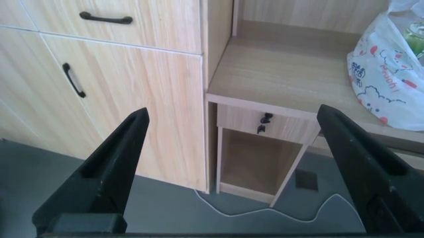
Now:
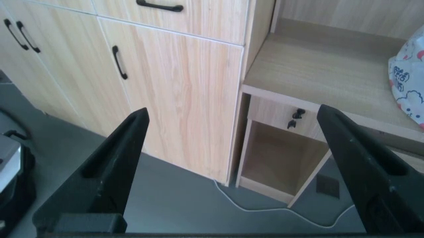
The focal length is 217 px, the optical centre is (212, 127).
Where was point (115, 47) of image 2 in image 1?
[66, 64]
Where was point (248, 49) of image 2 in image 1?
[207, 58]
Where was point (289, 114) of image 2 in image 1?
[257, 119]
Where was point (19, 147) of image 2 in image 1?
out of view
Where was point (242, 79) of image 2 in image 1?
[205, 88]
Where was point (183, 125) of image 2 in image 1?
[153, 139]
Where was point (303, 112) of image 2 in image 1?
[271, 116]
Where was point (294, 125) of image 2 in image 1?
[264, 130]
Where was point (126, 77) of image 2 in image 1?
[84, 95]
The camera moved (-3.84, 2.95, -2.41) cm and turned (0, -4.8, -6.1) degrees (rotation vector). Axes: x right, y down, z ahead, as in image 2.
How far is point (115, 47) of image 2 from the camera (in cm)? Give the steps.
In image 1: (66, 64)
Lens distortion: small
Corrected for the turn = (66, 64) rotated by (0, 4.8, 6.1) degrees = (98, 54)
Parallax in x = 98 - 115 = -17 px
Pixels from centre = 98 - 212 = -114 px
Depth = (focal length * move right - pixels from centre * move ahead) / parallax = (217 * (-3.84) - (-114) * (-2.41)) / (-17) = (-833.28 - 274.74) / (-17) = -1108.02 / (-17) = 65.2 cm
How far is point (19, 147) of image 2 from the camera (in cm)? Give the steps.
In image 1: out of view, so can't triangulate
Estimated depth ≈ 105.2 cm
